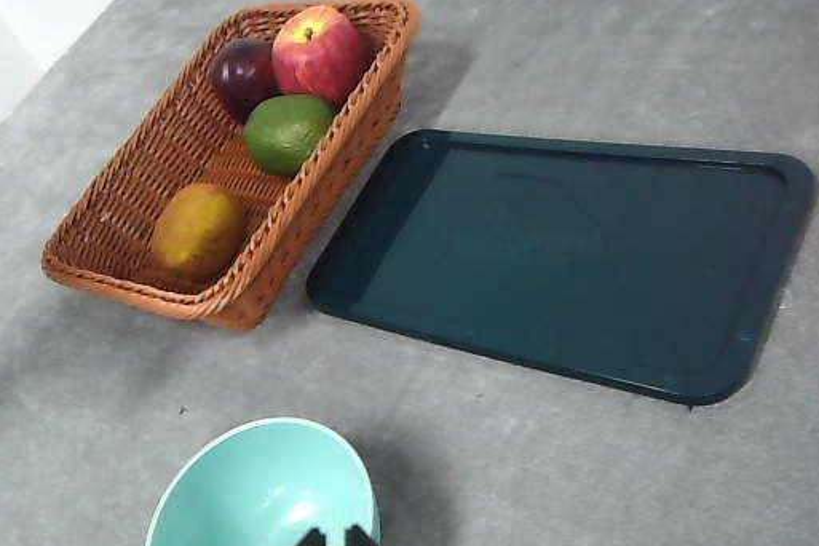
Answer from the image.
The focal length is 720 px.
<question>After turning this image 90 degrees to the right, is the dark purple fruit @ (243, 67) in the bottom or top half?</question>
<answer>top</answer>
<question>If the large round mint-green bowl @ (278, 476) is the target, which direction of camera turn would correct the aim, left or right?</question>
<answer>left</answer>
